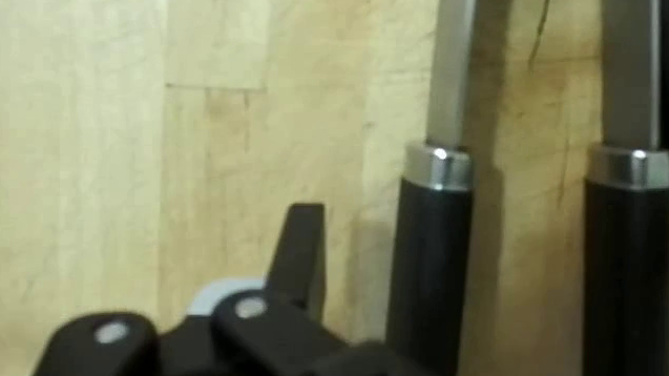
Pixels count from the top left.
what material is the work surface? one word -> Wood
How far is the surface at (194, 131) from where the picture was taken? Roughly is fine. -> 0.18m
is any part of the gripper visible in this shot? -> Yes, at the bottom
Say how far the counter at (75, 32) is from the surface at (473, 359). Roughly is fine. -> 0.12m
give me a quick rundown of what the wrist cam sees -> Two utensils with black handles, silver collars and flat metal shafts lie side by side on a light wooden surface, toward the right. The black gripper is at the bottom left, with one finger pointing up.
